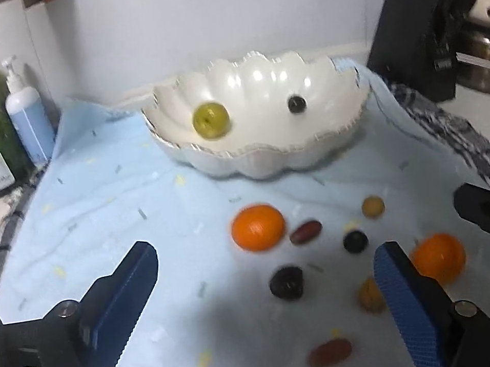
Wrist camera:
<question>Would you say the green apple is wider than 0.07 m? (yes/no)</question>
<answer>no</answer>
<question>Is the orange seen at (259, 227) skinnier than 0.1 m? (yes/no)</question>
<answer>yes</answer>
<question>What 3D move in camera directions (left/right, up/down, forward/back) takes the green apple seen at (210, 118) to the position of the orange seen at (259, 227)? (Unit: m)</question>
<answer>0.063 m to the right, then 0.107 m down, then 0.137 m back</answer>
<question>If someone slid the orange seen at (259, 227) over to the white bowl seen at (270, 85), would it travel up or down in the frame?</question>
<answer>up</answer>
